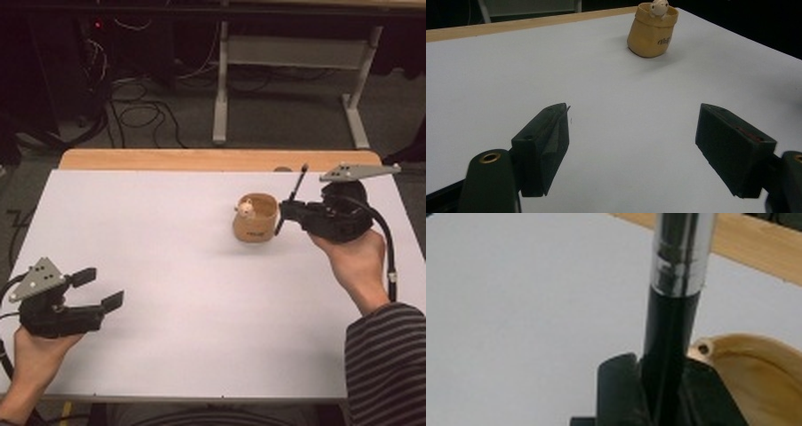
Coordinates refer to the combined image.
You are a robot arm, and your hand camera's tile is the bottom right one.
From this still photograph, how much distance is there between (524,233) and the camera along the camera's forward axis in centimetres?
51.3

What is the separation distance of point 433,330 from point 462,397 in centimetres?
9.3

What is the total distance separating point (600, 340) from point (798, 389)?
0.17m

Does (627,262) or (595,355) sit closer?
(595,355)

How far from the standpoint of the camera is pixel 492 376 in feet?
1.19

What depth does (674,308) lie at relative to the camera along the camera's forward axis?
80 mm

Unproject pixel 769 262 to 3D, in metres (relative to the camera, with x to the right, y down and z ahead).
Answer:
(0.150, -0.054, 0.454)

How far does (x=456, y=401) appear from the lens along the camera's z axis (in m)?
0.35

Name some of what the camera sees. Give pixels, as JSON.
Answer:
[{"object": "pen", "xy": [678, 252]}]

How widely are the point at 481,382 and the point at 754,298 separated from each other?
23.4cm

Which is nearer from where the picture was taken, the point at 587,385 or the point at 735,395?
the point at 735,395

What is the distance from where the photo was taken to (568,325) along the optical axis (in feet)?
1.30

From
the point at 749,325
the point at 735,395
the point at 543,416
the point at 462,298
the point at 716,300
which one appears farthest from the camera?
the point at 462,298

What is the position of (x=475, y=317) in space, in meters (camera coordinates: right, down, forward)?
(-0.126, -0.001, 0.421)

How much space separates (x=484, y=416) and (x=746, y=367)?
0.629 ft

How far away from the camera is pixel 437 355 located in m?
0.39

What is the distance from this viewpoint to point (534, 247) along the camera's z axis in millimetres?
490

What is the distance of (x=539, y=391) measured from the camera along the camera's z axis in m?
0.35
